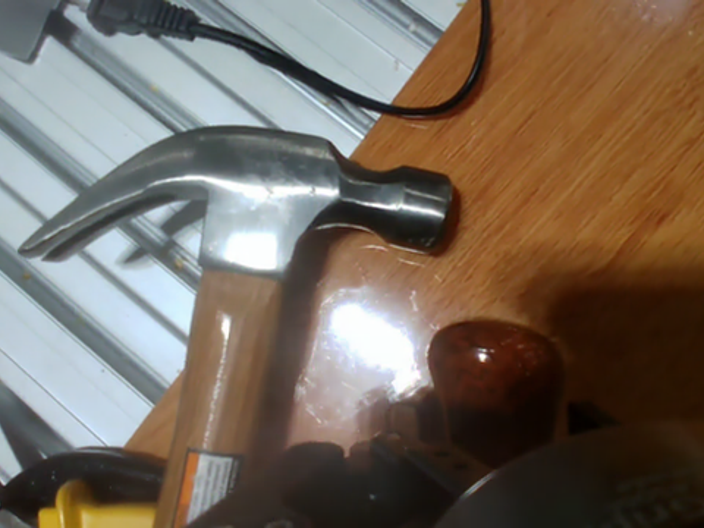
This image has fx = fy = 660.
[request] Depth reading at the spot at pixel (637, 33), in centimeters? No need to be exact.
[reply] 25cm
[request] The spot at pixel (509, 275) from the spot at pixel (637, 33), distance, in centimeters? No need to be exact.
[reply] 11cm
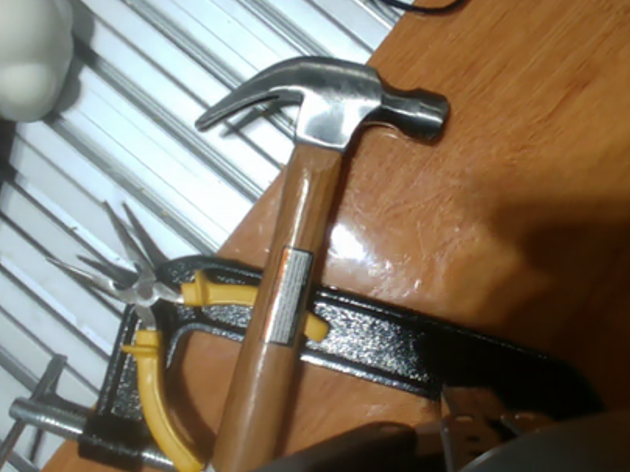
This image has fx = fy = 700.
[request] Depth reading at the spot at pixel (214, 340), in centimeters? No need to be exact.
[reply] 44cm
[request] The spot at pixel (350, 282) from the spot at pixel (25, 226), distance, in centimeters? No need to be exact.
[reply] 21cm
